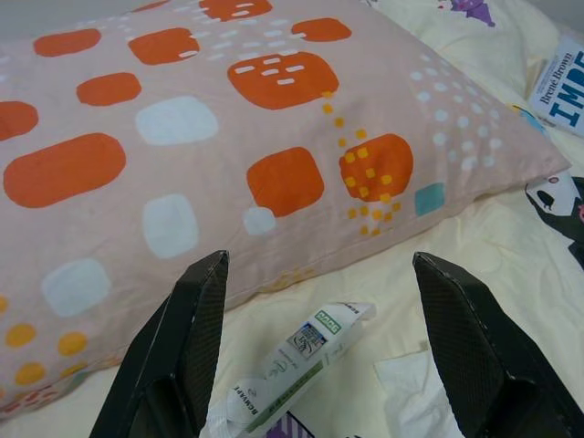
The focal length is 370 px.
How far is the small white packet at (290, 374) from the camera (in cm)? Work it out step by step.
Physical span ≈ 4.2 cm
Opposite edges: (271, 352), (305, 390)
Span in pixels = √((305 − 271)² + (390 − 352)²) = 51 px
Depth = focal length × physical span / span in pixels = 370 × 4.2 / 51 = 30.5 cm
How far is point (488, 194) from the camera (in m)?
0.412
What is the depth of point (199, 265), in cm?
10.0
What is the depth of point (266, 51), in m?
0.335
